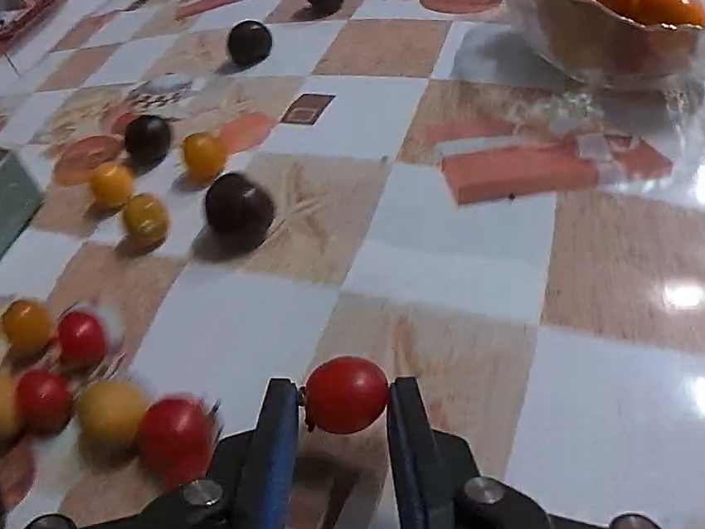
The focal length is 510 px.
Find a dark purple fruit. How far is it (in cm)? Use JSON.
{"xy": [248, 40], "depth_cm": 26.7}
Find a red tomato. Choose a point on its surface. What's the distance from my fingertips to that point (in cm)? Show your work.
Where the fingertips would meet: pixel (343, 409), depth: about 12.9 cm
Red tomato: pixel (344, 391), depth: about 10.8 cm
Forward = object depth - fingertip depth = 10.8 - 12.9 = -2.1 cm
Right of the fingertips: about 0.0 cm
Down from the fingertips: about -1.0 cm
Straight-line distance = sqrt(forward^2 + right^2 + down^2) = sqrt((-2.1)^2 + 0.0^2 + (-1.0)^2) = 2.3 cm
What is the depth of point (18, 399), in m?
0.15
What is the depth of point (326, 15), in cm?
29.8
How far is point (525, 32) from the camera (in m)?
0.21
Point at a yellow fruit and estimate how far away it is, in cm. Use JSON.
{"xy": [109, 410], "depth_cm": 13.7}
